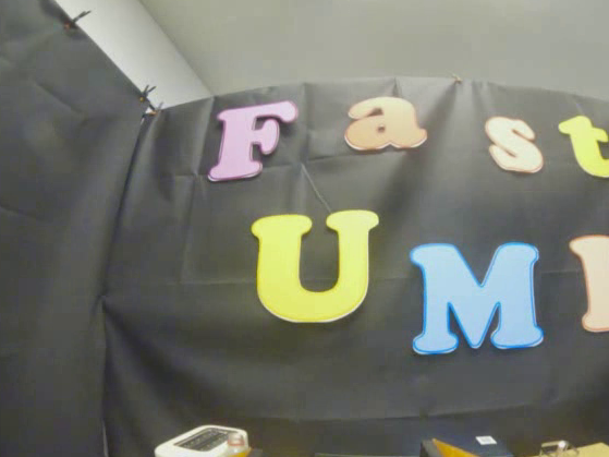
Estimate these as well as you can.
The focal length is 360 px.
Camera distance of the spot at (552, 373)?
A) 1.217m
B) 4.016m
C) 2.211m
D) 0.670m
D
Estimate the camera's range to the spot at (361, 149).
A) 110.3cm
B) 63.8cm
A
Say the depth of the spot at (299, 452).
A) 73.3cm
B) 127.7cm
A
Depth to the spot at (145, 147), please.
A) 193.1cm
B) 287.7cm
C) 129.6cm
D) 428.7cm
C
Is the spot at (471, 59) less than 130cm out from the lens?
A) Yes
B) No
B
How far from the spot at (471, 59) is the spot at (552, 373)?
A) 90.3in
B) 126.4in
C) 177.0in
A
